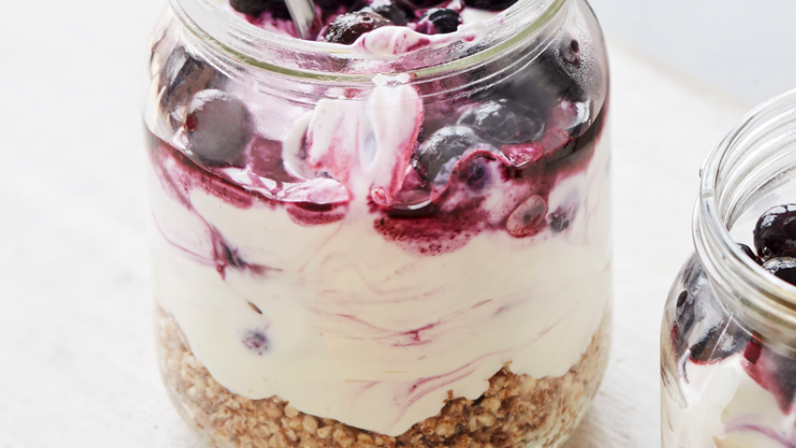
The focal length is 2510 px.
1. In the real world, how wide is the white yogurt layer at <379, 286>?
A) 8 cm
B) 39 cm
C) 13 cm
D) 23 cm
A)
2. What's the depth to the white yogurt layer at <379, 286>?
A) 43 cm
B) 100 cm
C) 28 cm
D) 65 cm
A)
